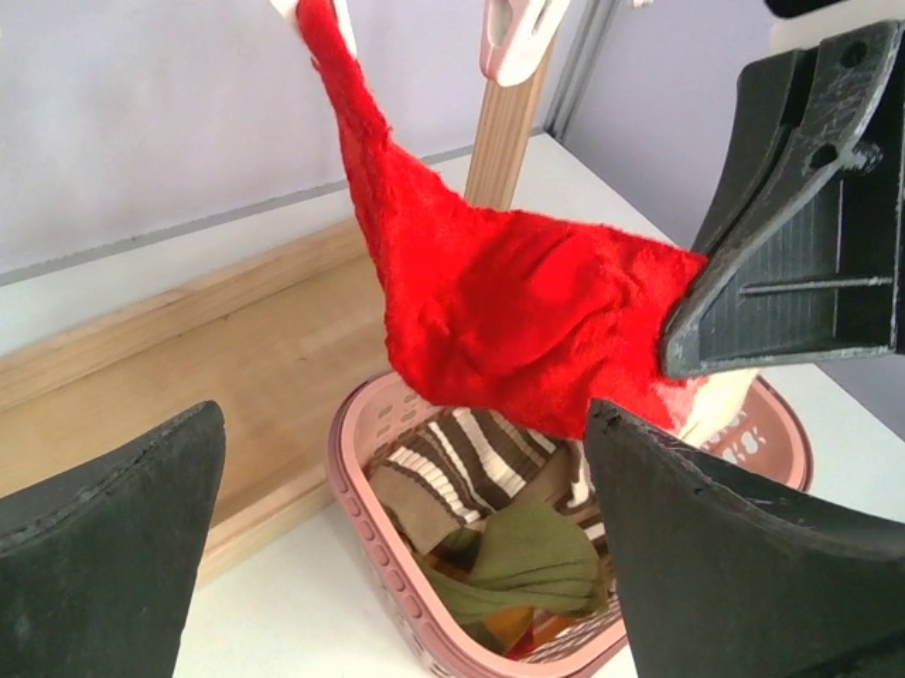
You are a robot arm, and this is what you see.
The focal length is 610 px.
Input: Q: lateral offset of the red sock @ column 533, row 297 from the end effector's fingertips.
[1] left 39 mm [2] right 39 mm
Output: [2] right 39 mm
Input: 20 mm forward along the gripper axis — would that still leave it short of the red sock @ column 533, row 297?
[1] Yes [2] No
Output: [1] Yes
